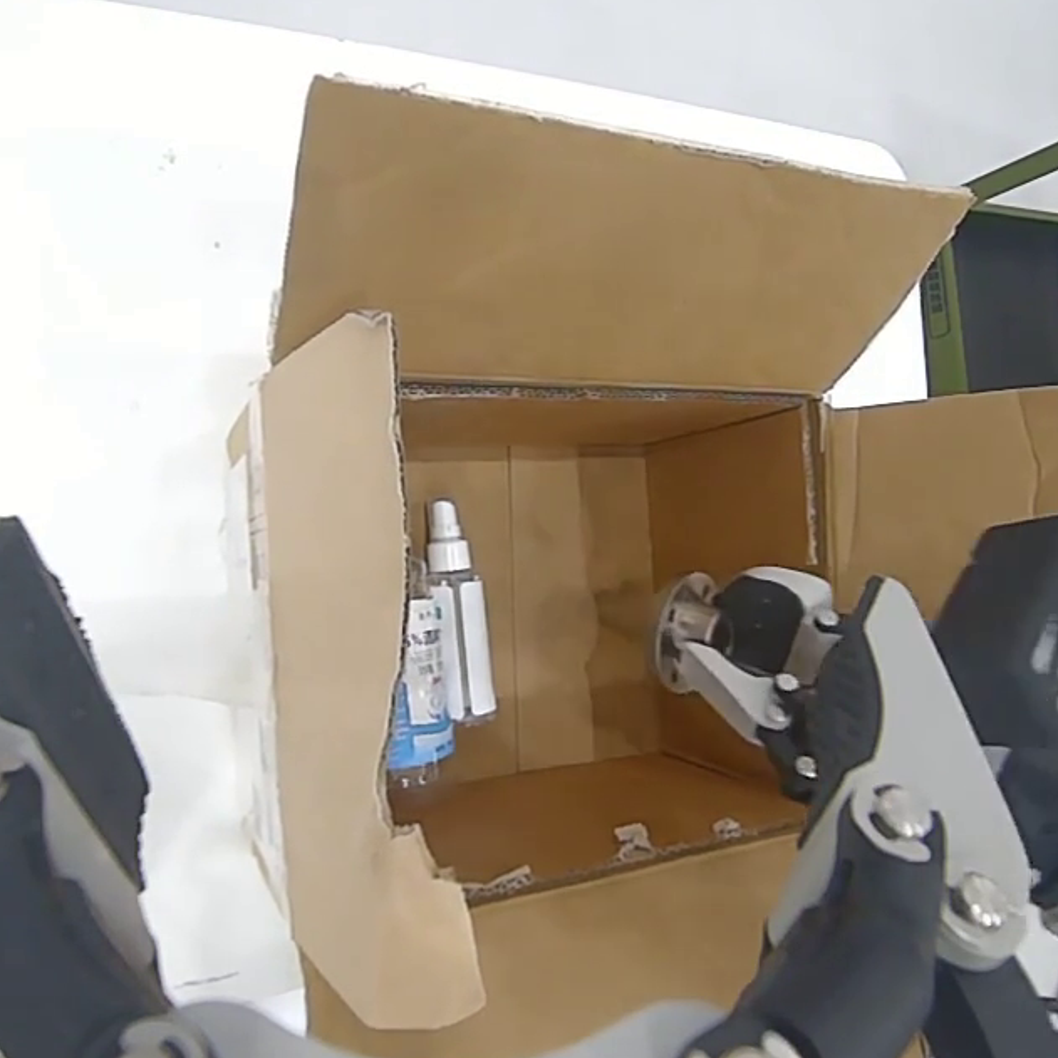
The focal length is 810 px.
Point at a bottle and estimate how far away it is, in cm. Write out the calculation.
Position in the image: (471, 696)
Opposite edges: (441, 501), (478, 721)
Apparent size = sqrt((478 - 441)^2 + (721 - 501)^2) = 223 px
Physical size ≈ 13.7 cm
Depth = focal length * physical size / apparent size = 810 * 13.7 / 223 = 49.8 cm
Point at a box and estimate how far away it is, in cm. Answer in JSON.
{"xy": [575, 334], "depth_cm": 35.2}
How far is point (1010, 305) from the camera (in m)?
1.011
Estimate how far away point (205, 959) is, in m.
0.466
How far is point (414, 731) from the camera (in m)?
0.448
